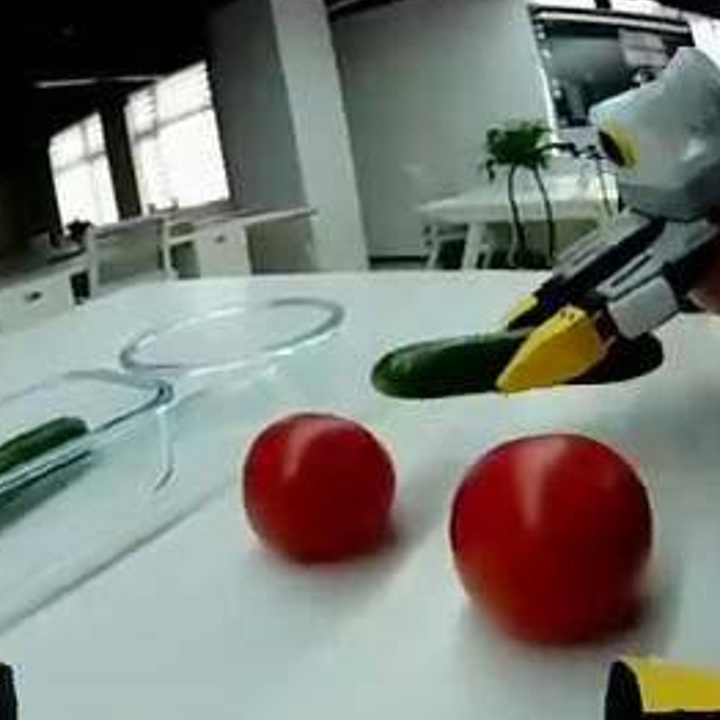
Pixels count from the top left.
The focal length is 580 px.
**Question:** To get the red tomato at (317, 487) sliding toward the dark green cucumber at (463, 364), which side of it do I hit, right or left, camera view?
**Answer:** Left

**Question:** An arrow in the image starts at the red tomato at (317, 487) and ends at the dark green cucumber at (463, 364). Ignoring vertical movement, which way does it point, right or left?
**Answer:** Right

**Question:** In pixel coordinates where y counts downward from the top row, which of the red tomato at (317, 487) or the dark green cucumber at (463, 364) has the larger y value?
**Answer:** The red tomato

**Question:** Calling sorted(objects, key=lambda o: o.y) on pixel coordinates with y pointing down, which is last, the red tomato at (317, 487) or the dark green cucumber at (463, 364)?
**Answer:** The red tomato

